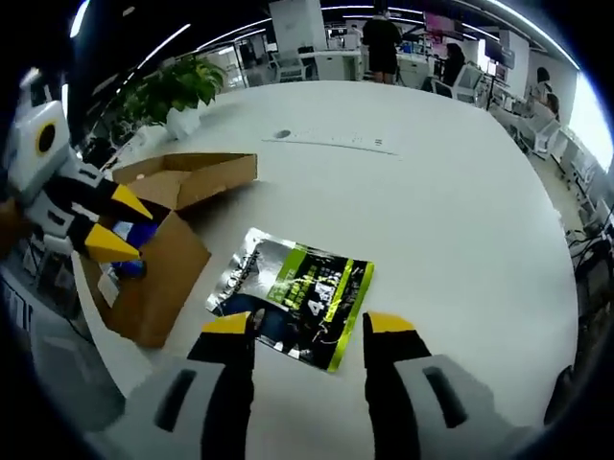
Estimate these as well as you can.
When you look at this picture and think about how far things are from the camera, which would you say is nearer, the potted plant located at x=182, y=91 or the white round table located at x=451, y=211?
The white round table is closest.
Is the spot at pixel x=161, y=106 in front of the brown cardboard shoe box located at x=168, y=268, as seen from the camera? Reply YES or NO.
NO.
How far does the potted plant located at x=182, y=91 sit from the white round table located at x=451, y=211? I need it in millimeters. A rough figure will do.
About 757 millimetres apart.
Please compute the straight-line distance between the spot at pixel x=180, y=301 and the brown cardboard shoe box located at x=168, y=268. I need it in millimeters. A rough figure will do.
51 millimetres or so.
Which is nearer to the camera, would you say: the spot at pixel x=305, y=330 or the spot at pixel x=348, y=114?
I'd say the spot at pixel x=305, y=330.
